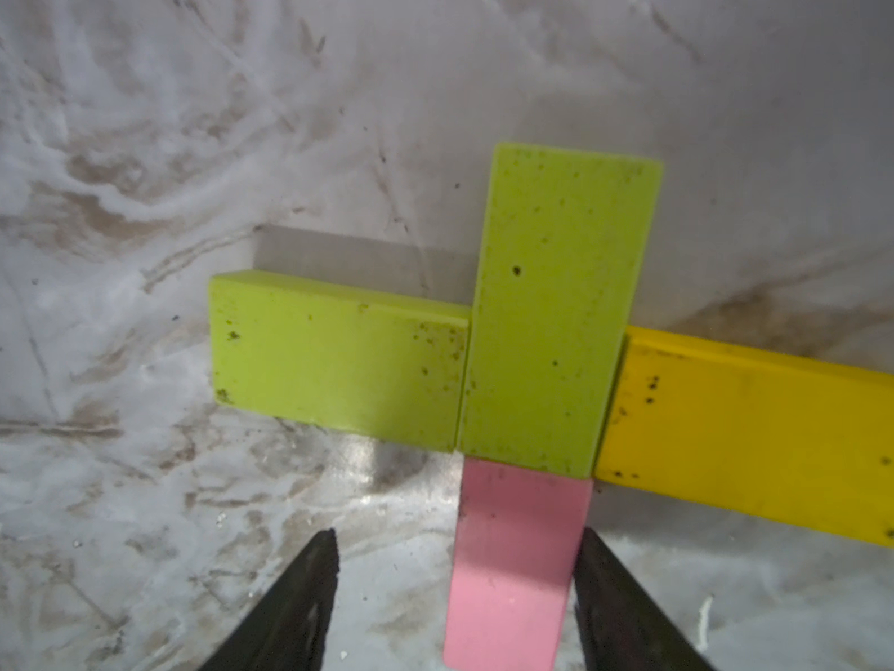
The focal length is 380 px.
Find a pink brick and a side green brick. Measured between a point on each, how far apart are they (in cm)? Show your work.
Pink brick: at (513, 561), depth: about 8.7 cm
Side green brick: at (338, 361), depth: about 8.3 cm
Gap across the image: about 5.8 cm
Depth gap = 8.7 - 8.3 = 0.4 cm
Straight-line distance = sqrt(gap across the image^2 + depth gap^2) = sqrt(5.8^2 + 0.4^2) = 5.8 cm
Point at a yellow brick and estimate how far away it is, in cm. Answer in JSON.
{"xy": [772, 432], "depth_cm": 7.2}
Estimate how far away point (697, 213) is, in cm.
7.8
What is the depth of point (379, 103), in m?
0.083
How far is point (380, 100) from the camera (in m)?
0.083
